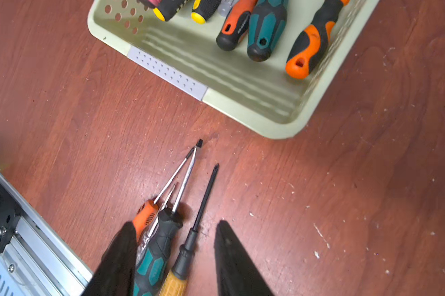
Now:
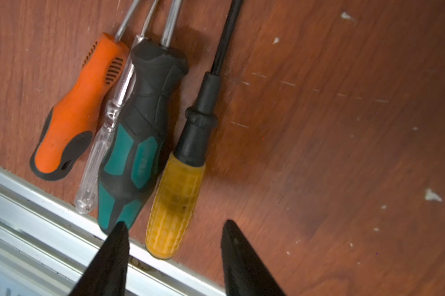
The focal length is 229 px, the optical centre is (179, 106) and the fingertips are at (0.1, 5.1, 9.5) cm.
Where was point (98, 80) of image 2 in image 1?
[142, 222]
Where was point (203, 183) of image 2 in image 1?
[186, 292]
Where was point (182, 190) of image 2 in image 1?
[173, 291]
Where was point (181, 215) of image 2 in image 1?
out of view
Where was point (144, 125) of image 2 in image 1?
[158, 250]
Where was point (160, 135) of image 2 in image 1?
[165, 258]
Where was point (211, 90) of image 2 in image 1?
[192, 238]
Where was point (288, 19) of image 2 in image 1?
[228, 210]
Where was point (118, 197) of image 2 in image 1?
[141, 288]
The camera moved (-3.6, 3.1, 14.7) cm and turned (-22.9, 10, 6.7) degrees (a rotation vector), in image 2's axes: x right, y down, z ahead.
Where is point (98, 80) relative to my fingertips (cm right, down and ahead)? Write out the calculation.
In image 1: (142, 222)
Lens distortion: small, but non-square pixels can throw off triangulation
Depth ≈ 11.4 cm
Right of the camera = (x - centre x) * depth / focal length = (98 - 179) * 11.4 / 229 = -4.0 cm
Down from the camera = (y - centre y) * depth / focal length = (80 - 106) * 11.4 / 229 = -1.3 cm
From the fingertips = (right, down, depth) - fingertips = (-4.0, -1.3, 11.4) - (0.1, 5.1, 9.5) = (-4.1, -6.4, 1.9) cm
Between the fingers? no
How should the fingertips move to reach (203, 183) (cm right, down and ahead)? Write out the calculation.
In image 1: (186, 292)
Lens distortion: small
With the camera's turn undone = (186, 292) rotated by (22.9, -10, -6.7) degrees = (161, 173)
Parallax in x = 161 - 203 = -42 px
Pixels from centre = 161 - 179 = -18 px
Depth = (focal length * move right - pixels from centre * move ahead) / parallax = (229 * (-3.6) - (-18) * 14.7) / (-42) = (-824.4 - (-264.6)) / (-42) = -559.8 / (-42) = 13.3 cm
Right of the camera ≈ 1.4 cm
Down from the camera ≈ 4.2 cm
From the fingertips = (right, down, depth) - fingertips = (1.4, 4.2, 13.3) - (0.1, 5.1, 9.5) = (1.3, -0.9, 3.8) cm
Between the fingers? no
